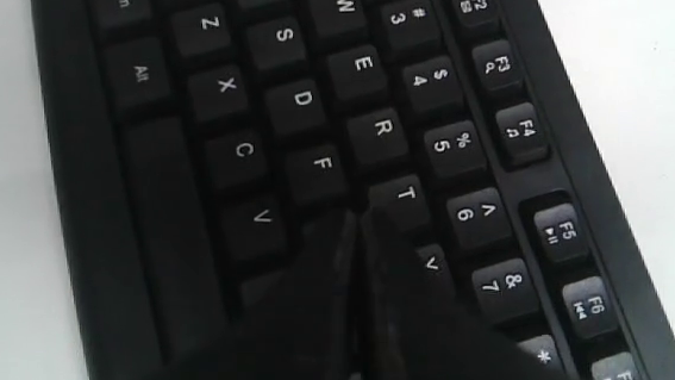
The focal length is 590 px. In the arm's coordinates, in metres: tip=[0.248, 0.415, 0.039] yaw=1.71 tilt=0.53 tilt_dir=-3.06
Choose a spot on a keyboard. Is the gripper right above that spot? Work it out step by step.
Keyboard: at (281, 41)
Going straight down, the gripper lands at: (349, 271)
Offset right in the picture ≈ -0.020 m
Offset up in the picture ≈ 0.062 m
Picture right, in the arm's axes = (cos(yaw), sin(yaw)) = (cos(1.71), sin(1.71)) = (-0.139, 0.990)
Picture up, in the arm's axes = (-sin(yaw), cos(yaw)) = (-0.990, -0.139)
Move = offset right × picture right + offset up × picture up = -0.020 × (-0.139, 0.990) + 0.062 × (-0.990, -0.139) = (-0.059, -0.028) m
Goal = tip + move = (0.248, 0.415) + (-0.059, -0.028) = (0.189, 0.387) m
Distance to move = √((-0.059)² + (-0.028)²) = 0.065 m
Lined up (within 0.02 m)? 0.065 ≥ 0.02, so no
